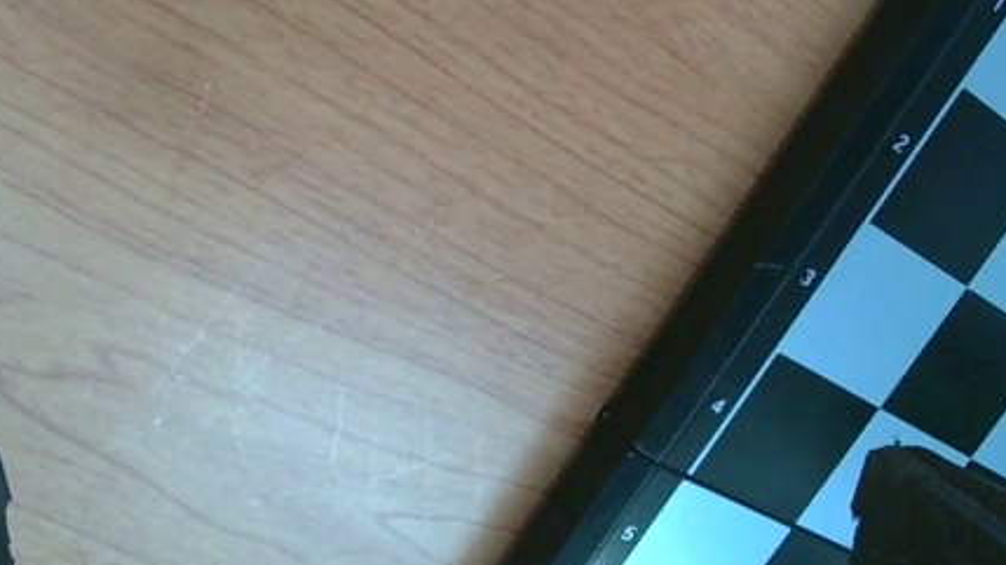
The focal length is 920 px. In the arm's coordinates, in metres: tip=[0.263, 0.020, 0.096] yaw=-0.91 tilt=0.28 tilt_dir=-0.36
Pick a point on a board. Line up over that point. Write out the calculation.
Board: at (946, 275)
Where the gripper would land: (323, 231)
Offset right in the picture ≈ 0.128 m
Offset up in the picture ≈ -0.015 m
Picture right, in the arm's axes = (cos(yaw), sin(yaw)) = (cos(-0.91), sin(-0.91)) = (0.614, -0.790)
Picture up, in the arm's axes = (-sin(yaw), cos(yaw)) = (0.790, 0.614)
Move = offset right × picture right + offset up × picture up = 0.128 × (0.614, -0.790) + (-0.015) × (0.790, 0.614) = (0.067, -0.110) m
New position = tip + move = (0.263, 0.020) + (0.067, -0.110) = (0.330, -0.090) m
Distance to move = √(0.067² + (-0.110)²) = 0.129 m
Lined up to begin with (within 0.02 m)? 0.129 ≥ 0.02, so no
